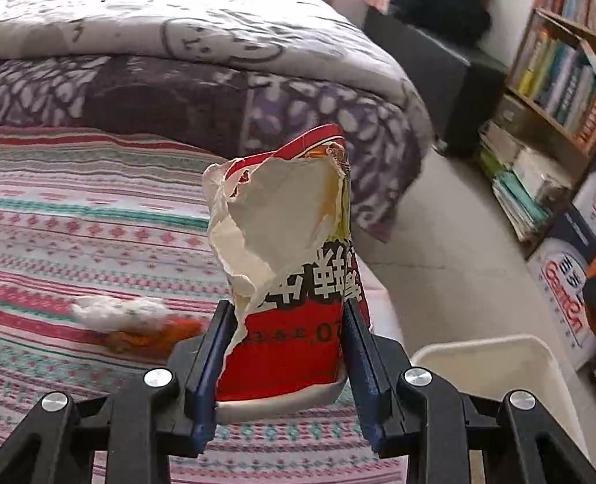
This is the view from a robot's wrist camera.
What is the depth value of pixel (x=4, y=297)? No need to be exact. 26 centimetres.
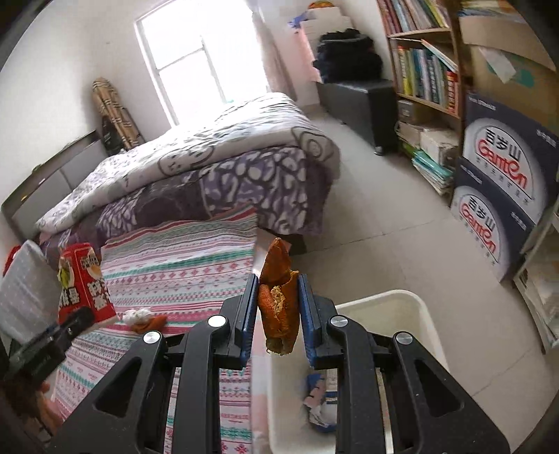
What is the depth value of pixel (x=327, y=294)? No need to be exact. 58 centimetres.
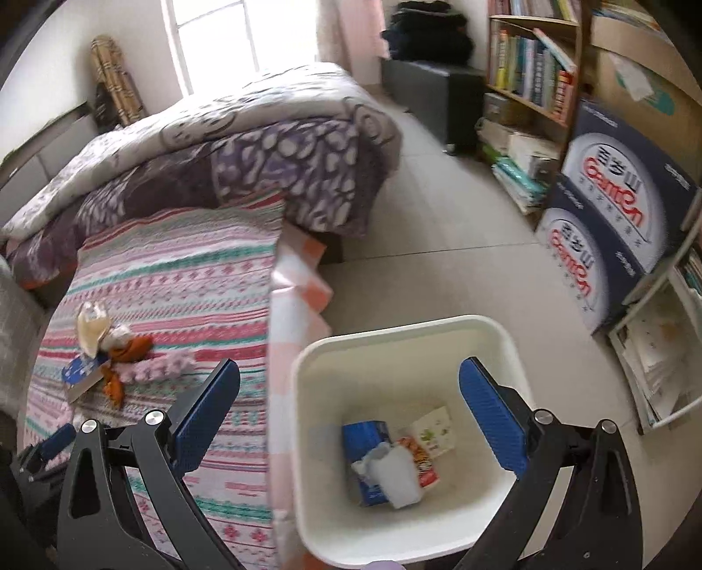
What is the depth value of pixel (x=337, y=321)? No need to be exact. 59 centimetres.
